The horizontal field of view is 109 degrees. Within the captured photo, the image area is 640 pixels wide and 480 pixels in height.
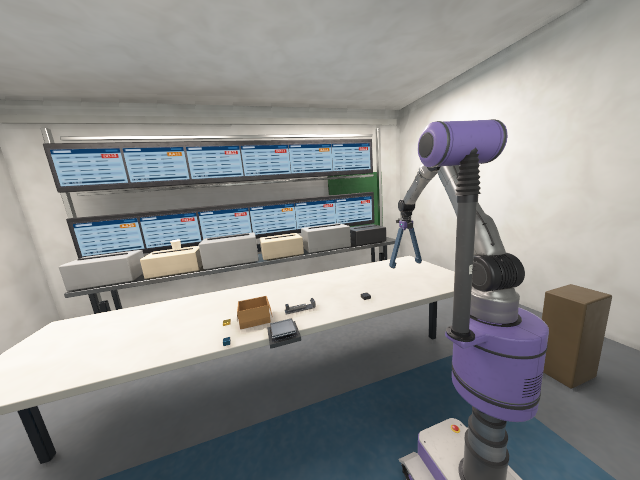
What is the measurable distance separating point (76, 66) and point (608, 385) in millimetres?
5702

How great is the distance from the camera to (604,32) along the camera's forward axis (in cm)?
200.3

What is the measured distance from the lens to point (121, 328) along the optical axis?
162.5 cm

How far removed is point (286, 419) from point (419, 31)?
372.9 centimetres

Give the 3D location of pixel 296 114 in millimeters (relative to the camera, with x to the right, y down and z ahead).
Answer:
(-421, -2248, 4065)

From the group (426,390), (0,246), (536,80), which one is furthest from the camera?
(0,246)

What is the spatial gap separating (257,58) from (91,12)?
1.350 metres

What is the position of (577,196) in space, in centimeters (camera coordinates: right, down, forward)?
(262.1, -44.3, 231.0)

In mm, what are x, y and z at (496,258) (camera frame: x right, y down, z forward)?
(660, 69, 849)

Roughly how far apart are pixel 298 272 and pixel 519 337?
13.114 feet

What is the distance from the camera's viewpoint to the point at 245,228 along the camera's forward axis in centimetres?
353.9

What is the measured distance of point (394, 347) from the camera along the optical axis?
2360mm

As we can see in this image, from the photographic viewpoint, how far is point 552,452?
1.357 meters

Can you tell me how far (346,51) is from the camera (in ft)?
8.331

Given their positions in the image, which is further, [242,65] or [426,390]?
[242,65]

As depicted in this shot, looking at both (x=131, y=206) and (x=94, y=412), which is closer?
(x=94, y=412)

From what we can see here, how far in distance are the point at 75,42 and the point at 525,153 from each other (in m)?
4.766

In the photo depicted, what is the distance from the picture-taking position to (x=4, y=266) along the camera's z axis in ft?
9.419

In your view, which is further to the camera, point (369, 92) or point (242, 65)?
point (369, 92)

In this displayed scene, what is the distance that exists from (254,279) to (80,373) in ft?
10.326

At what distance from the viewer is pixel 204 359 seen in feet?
4.201

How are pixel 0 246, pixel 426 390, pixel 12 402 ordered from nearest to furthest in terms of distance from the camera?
pixel 12 402
pixel 426 390
pixel 0 246

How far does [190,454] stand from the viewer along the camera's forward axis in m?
1.507
